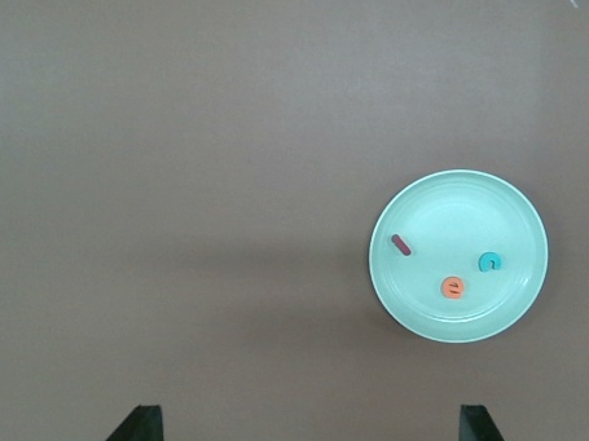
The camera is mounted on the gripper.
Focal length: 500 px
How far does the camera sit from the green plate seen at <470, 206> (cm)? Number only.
55.2
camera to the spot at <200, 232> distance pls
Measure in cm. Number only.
60.6
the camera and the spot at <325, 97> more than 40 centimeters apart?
Yes
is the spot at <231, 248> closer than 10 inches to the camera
No
